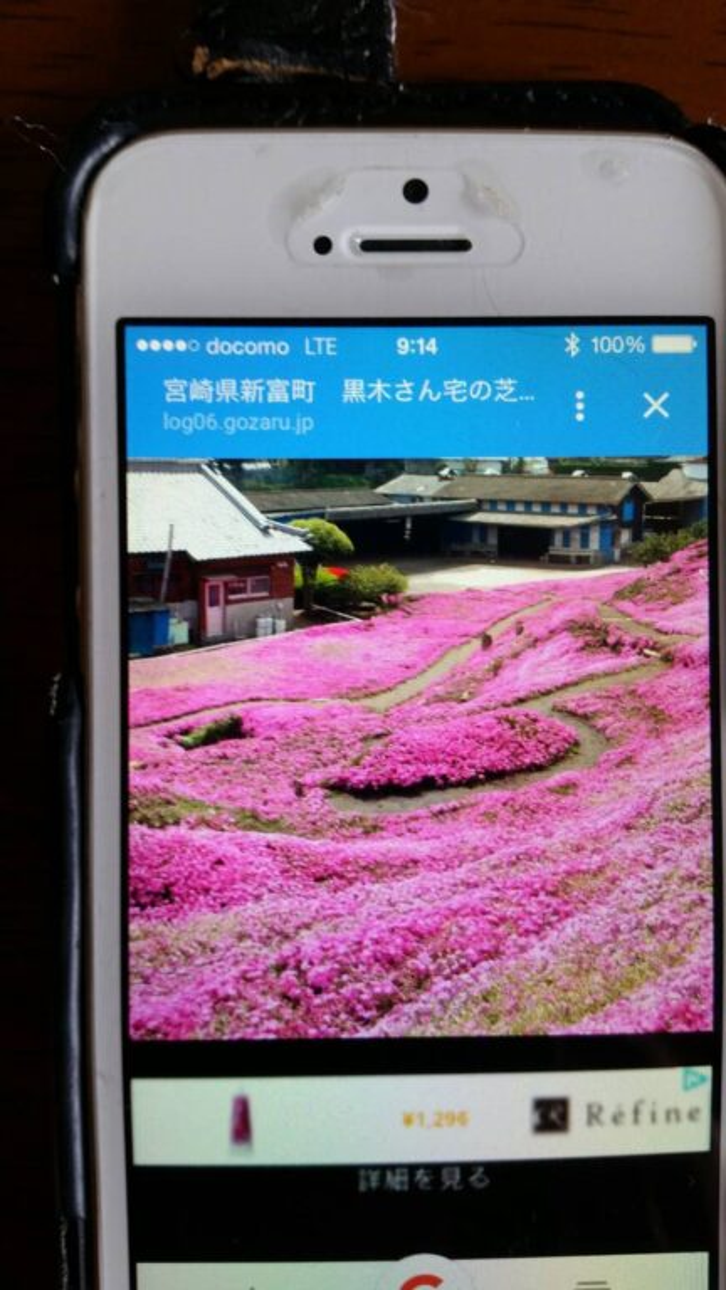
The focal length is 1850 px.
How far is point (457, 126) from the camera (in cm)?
16.2
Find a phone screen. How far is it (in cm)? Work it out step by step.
Location: (422, 802)
Edge pixels: (415, 325), (429, 1285)
Size in pixels = sqrt((429 - 415)^2 + (1285 - 325)^2) = 960 px
True size: about 8.5 cm
Depth = focal length * true size / size in pixels = 1850 * 8.5 / 960 = 16.4 cm
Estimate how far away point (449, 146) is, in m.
0.163
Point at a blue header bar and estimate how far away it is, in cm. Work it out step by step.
Location: (414, 387)
Edge pixels: (126, 392), (706, 387)
Size in pixels = sqrt((706 - 126)^2 + (392 - 387)^2) = 580 px
True size: about 5.1 cm
Depth = focal length * true size / size in pixels = 1850 * 5.1 / 580 = 16.3 cm
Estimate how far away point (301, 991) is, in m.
0.163
